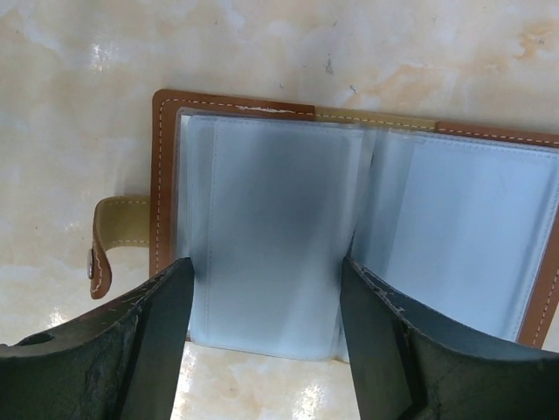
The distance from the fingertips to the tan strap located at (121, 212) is 6.0 cm.
